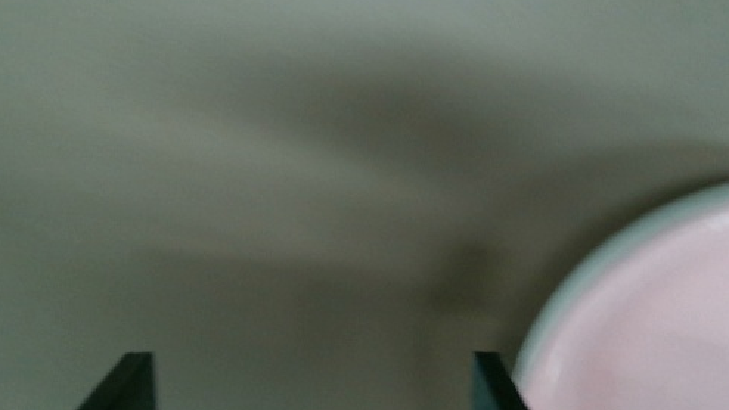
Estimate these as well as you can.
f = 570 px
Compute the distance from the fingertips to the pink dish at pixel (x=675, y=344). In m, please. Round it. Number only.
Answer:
0.15
